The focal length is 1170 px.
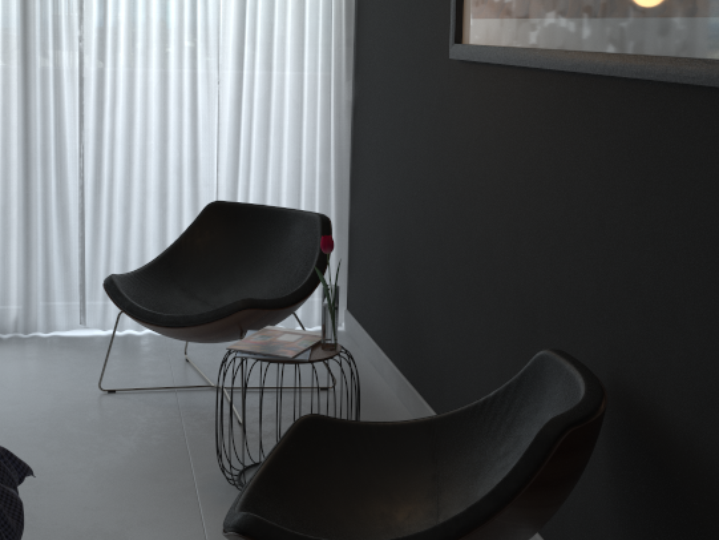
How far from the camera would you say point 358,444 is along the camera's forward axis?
9.68 ft

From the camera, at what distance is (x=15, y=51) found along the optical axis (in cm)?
509

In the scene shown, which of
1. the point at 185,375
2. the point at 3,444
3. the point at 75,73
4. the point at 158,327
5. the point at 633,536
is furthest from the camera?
the point at 75,73

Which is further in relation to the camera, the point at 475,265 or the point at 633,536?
the point at 475,265

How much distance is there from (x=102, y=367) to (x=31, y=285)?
0.93 metres

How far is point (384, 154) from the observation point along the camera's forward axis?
190 inches

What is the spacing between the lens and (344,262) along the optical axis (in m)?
5.57

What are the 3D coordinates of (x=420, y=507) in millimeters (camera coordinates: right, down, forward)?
(143, 555, 2801)

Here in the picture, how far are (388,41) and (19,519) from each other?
9.51ft

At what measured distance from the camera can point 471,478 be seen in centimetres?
281

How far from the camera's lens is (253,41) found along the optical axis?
207 inches

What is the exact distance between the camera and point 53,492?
3598mm

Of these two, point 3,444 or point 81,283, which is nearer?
point 3,444

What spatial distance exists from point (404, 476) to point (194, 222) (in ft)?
7.42

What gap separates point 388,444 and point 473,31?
4.59 ft

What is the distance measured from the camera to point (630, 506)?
2648 millimetres

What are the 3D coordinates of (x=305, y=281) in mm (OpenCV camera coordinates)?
(-206, 41, 4440)

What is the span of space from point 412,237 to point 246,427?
0.93 metres

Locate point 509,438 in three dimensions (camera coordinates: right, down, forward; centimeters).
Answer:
(35, 39, 281)

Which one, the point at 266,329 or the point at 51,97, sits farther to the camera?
the point at 51,97

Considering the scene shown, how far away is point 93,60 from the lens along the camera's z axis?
517 centimetres

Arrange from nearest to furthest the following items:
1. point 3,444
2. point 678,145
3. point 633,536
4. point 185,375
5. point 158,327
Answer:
point 678,145, point 633,536, point 3,444, point 158,327, point 185,375

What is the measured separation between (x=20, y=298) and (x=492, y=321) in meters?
2.61
